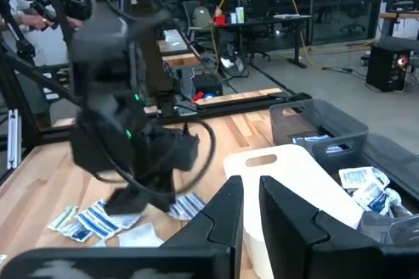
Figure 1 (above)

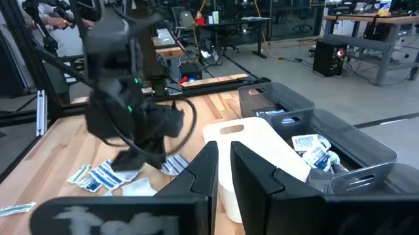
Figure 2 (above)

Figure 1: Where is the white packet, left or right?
left
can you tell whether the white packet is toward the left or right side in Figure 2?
left
